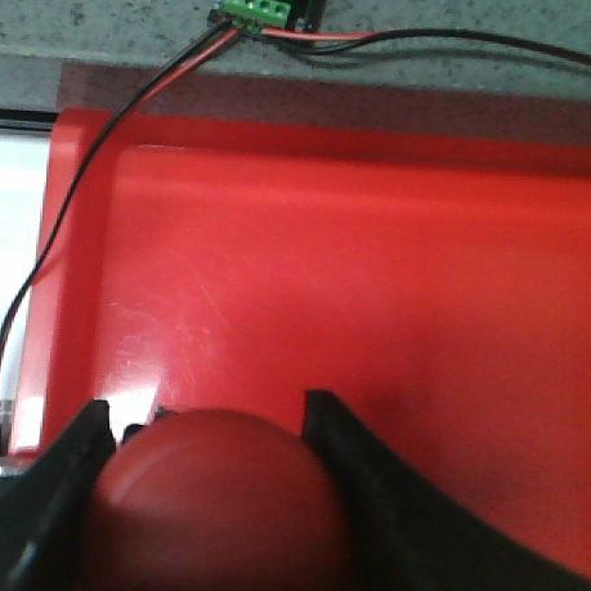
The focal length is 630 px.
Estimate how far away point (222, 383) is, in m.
0.280
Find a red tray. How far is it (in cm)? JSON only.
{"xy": [240, 267], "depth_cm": 29.1}
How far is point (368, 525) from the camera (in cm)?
7.7
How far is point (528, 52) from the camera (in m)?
0.211
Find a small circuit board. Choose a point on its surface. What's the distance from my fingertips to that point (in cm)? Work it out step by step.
Where the fingertips would meet: at (219, 446), depth ≈ 11.7 cm
Small circuit board: at (256, 3), depth ≈ 20.2 cm
Forward = object depth − fingertip depth = 20.2 − 11.7 = 8.5 cm
Right of the fingertips ≈ 1.4 cm
Down from the fingertips ≈ -11.7 cm
Distance = √(forward² + right² + down²) = √(8.5² + 1.4² + (-11.7)²) = 14.5 cm
